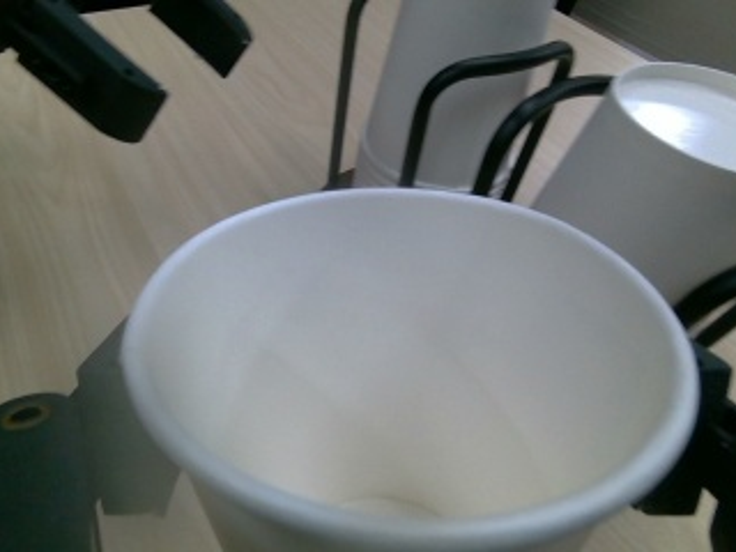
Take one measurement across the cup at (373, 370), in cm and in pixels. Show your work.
Actual span ≈ 6.9 cm
Opposite edges: (123, 370), (695, 370)
Span in the image = 695 - 123 = 572 px
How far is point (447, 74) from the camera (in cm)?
16.8
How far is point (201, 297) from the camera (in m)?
0.08
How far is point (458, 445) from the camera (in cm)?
10.1
